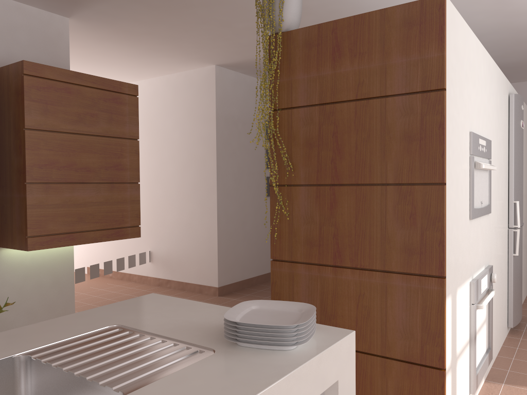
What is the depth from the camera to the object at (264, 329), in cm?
120.0
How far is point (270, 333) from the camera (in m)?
1.190
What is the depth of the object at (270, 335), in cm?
120.0
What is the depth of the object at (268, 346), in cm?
120.1
